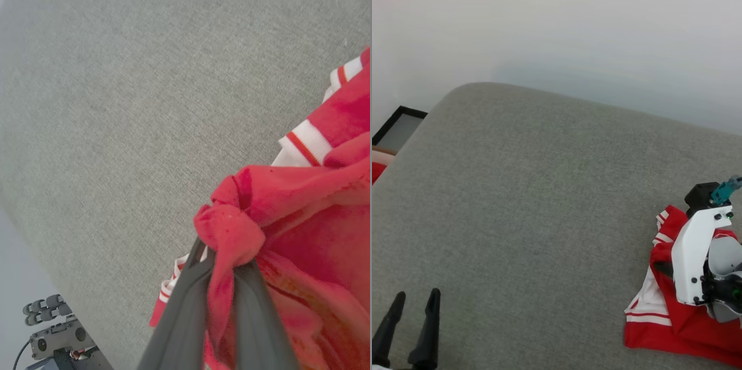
Check which of the spot at (103, 221) and the spot at (222, 156) is farther from the camera.
The more distant is the spot at (103, 221).

Say how far the spot at (129, 348) is from the spot at (122, 233).
Somewhere around 0.092 m.

For the log: distance between the spot at (222, 156) and the spot at (222, 139)?
Roughly 0.012 m in a straight line.

If I'm looking through this camera, how far away is the spot at (122, 233)?
The depth is 0.210 m.

What distance is the spot at (176, 208) from the camera at?
Roughly 0.182 m from the viewpoint.

